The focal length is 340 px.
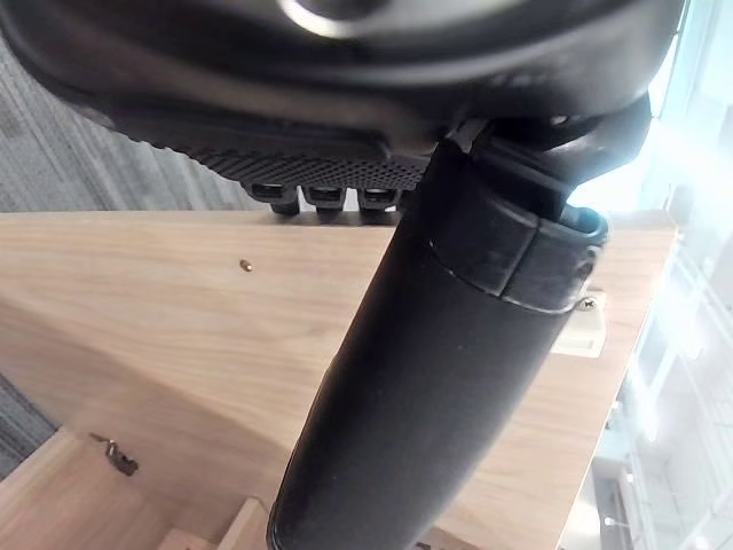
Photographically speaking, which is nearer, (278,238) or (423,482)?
(423,482)

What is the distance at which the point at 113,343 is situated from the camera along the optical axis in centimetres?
30.6

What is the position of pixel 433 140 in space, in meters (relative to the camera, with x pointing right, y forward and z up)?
(0.009, 0.061, 0.027)

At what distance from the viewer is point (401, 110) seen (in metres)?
0.052

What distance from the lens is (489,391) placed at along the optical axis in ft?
0.203

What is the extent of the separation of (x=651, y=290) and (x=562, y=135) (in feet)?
0.366

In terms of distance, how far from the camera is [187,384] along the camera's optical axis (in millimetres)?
315

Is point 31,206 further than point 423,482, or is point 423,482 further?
point 31,206

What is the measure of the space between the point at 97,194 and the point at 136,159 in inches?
4.58

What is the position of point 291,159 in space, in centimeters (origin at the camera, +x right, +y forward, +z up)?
(-1.9, 7.2, 2.8)

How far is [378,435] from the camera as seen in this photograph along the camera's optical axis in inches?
2.66

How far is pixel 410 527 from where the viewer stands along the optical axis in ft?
0.247

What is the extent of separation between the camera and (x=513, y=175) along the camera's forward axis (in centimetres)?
5.6

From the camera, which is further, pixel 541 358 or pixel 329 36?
pixel 541 358

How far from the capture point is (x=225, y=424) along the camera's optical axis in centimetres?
34.5

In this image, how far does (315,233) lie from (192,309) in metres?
0.131

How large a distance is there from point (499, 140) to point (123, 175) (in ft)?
2.929

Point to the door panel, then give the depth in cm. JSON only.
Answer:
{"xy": [173, 334], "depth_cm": 26.6}
